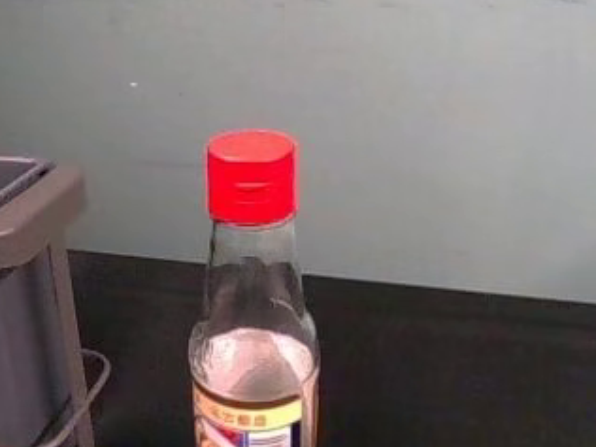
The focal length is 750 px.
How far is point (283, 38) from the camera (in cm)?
74.5
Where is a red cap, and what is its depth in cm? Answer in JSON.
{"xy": [251, 163], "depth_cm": 24.1}
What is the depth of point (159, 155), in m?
0.836
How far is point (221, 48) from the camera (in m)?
0.765
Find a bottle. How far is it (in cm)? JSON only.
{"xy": [251, 349], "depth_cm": 25.3}
